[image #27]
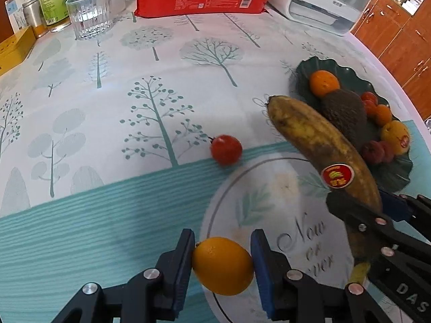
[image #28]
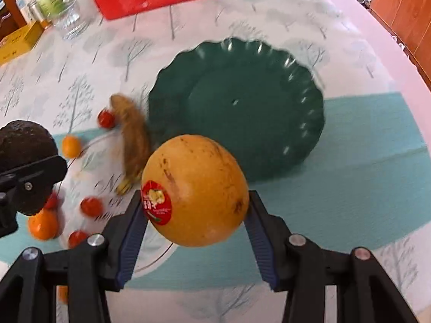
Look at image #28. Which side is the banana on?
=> left
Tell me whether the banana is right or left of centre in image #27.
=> right
